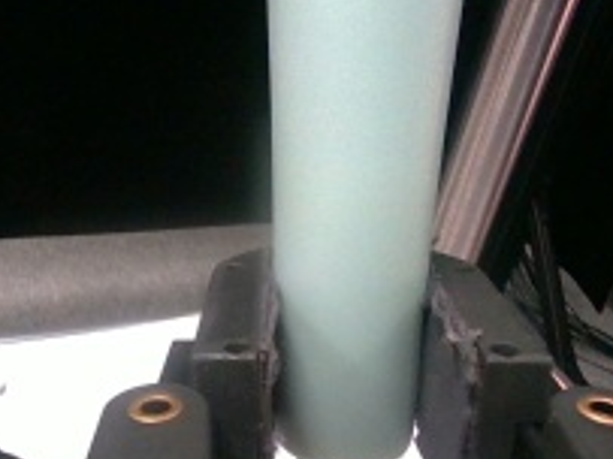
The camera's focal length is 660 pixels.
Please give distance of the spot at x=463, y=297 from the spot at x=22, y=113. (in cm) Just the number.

120.0

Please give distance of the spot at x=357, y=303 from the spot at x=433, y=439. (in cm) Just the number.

2.1

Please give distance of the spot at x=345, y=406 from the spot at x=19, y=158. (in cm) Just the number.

124.0

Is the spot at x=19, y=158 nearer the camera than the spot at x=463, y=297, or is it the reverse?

spot at x=463, y=297

